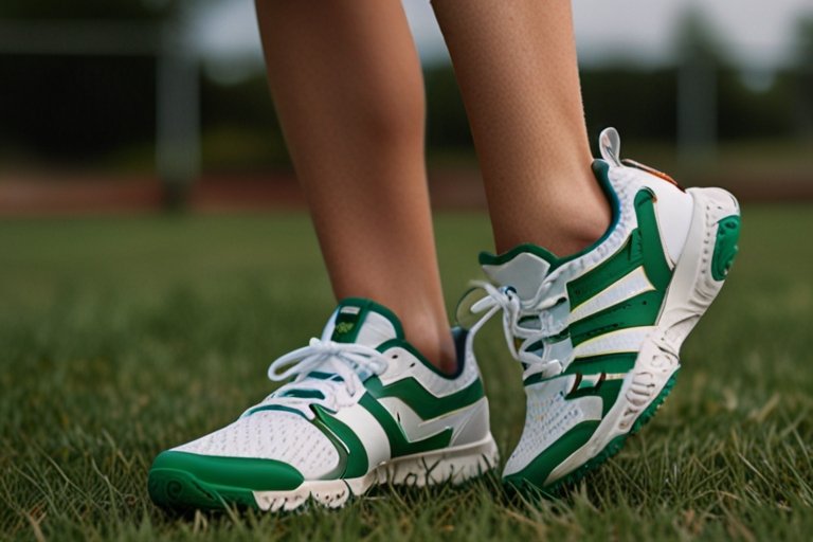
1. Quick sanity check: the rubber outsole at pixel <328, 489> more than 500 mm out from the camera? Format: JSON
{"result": true}
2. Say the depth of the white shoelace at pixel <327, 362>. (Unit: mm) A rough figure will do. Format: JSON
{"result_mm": 1150}
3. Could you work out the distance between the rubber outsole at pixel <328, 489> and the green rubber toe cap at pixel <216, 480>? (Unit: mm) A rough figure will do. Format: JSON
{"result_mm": 86}
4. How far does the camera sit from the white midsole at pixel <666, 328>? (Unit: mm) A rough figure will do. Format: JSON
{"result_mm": 1084}
